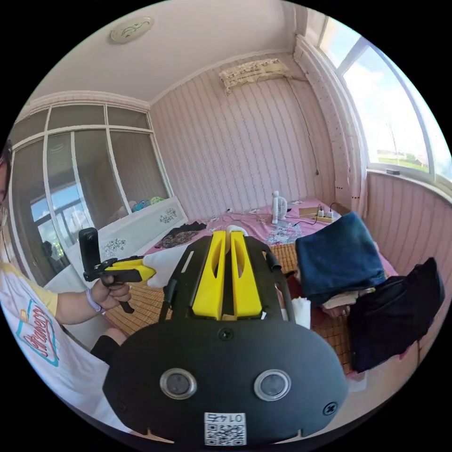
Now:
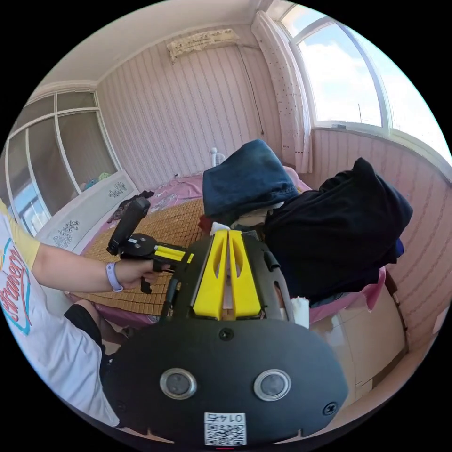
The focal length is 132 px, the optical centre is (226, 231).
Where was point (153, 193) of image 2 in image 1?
[205, 226]
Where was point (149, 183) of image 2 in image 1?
[200, 214]
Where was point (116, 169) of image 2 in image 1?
[168, 195]
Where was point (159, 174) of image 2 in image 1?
[211, 206]
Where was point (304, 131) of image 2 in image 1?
[361, 175]
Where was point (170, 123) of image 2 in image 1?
[226, 157]
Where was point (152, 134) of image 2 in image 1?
[207, 166]
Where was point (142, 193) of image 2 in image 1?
[193, 224]
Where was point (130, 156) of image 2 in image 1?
[183, 184]
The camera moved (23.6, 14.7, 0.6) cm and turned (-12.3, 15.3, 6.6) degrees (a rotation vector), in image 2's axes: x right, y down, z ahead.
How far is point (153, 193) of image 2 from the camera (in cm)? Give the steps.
In image 1: (205, 226)
Lens distortion: too large to triangulate
Depth ≈ 169.2 cm
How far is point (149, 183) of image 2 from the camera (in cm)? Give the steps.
In image 1: (200, 214)
Lens distortion: too large to triangulate
Depth ≈ 206.4 cm
